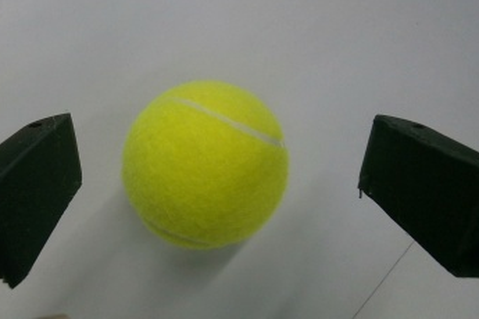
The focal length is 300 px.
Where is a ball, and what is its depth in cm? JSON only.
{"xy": [206, 164], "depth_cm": 9.2}
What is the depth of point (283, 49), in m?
0.178
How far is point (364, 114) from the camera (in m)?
0.174
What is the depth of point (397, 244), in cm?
15.8
